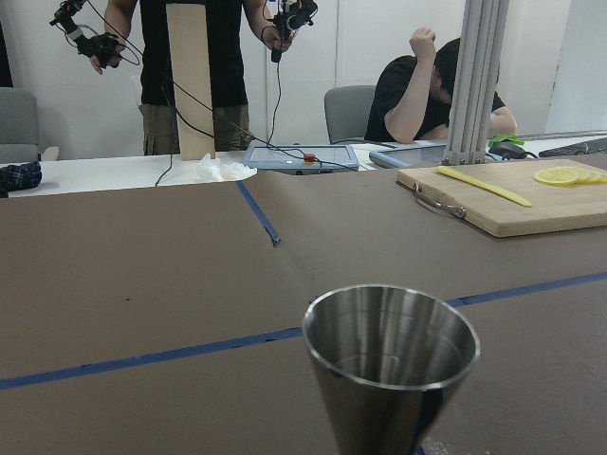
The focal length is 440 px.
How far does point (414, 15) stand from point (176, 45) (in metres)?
1.960

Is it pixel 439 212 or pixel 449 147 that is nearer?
pixel 439 212

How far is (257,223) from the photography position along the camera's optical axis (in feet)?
1.706

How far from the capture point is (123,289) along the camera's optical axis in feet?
1.230

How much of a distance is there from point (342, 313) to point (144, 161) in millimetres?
1175

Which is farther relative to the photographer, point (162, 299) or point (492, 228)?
point (492, 228)

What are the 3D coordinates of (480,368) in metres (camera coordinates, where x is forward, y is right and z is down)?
(0.285, 0.114, 0.090)

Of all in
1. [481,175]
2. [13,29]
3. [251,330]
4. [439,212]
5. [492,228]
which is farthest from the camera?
[13,29]

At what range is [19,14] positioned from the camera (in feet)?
6.615

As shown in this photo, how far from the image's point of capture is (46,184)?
1.005 meters

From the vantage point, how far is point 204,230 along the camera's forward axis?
0.497 metres

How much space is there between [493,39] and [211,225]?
53.0 centimetres

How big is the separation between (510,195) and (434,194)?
0.301 ft

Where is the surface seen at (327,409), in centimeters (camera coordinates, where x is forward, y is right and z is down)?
(12.6, 0.7, 5.1)

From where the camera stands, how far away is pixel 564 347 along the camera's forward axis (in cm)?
30.6

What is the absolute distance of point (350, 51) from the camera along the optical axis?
256.4cm

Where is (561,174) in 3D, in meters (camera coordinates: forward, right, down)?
(0.627, 0.366, -0.079)

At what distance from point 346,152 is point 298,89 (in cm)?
149.4

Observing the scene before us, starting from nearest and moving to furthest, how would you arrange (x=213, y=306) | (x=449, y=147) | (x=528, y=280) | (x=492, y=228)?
1. (x=213, y=306)
2. (x=528, y=280)
3. (x=492, y=228)
4. (x=449, y=147)

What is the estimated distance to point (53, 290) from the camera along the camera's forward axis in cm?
37.2

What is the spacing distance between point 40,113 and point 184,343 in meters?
2.343

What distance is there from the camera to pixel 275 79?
249.0cm

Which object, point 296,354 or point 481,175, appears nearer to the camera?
point 296,354
